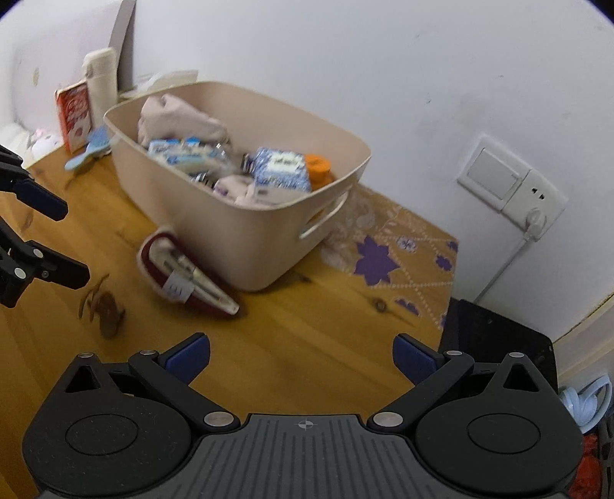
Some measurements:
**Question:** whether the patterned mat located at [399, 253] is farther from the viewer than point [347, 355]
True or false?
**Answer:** True.

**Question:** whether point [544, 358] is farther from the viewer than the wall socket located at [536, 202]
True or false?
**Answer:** True.

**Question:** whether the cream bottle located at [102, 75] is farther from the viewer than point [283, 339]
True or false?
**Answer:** True.

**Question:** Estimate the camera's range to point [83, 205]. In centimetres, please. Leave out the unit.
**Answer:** 30.4

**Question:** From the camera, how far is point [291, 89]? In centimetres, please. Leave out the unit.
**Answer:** 40.6

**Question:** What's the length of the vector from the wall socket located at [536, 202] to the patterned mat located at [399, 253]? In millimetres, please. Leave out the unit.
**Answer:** 238

